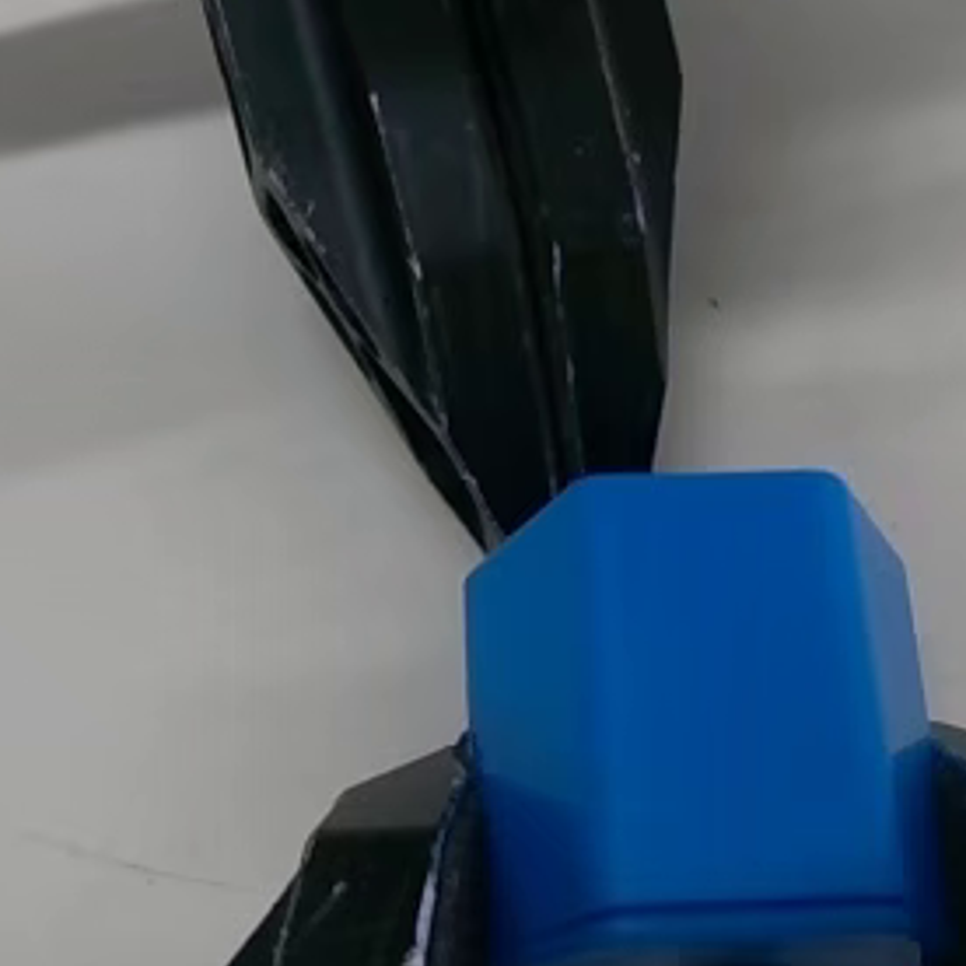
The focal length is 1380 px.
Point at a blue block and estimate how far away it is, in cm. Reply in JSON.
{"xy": [694, 691], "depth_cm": 8.3}
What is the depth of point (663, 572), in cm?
8.6
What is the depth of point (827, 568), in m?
0.087
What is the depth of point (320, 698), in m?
0.111
